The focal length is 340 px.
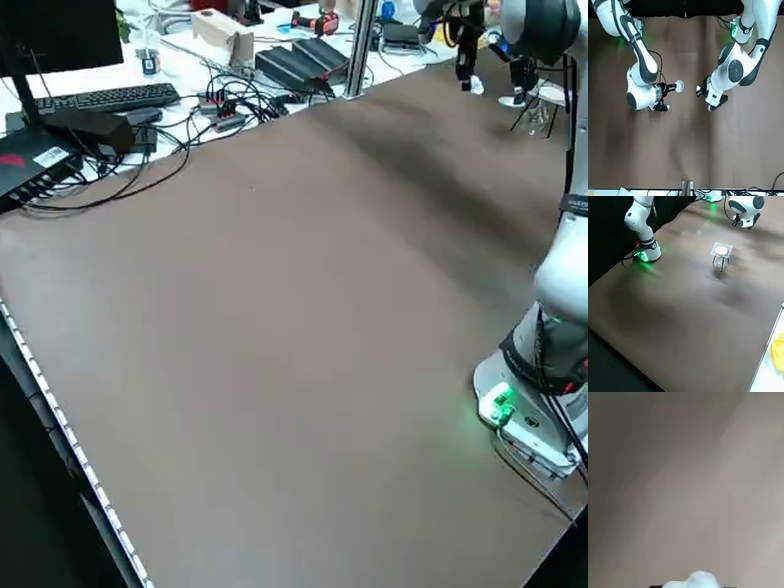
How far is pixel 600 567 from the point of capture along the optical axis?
0.437 metres

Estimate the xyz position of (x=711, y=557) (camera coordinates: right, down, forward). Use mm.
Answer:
(34, 90, 454)

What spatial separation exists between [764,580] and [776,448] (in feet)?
0.661

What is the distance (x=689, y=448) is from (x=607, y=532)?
143 mm

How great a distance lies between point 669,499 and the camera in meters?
0.407

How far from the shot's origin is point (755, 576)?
0.480m

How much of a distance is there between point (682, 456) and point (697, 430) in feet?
0.114

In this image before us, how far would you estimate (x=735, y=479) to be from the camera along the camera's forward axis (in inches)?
16.00

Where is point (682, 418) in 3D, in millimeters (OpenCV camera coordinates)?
(-4, -76, 366)

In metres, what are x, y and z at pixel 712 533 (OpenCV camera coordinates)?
(0.034, 0.056, 0.437)

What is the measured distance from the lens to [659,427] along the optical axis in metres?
0.368

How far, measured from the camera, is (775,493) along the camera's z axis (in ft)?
1.386

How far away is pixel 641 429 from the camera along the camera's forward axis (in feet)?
1.199

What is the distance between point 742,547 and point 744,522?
4.0 cm

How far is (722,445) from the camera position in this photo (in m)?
0.385

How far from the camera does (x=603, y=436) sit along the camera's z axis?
1.195 feet

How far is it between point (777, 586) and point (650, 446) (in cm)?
28.3

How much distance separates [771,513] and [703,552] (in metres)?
0.102
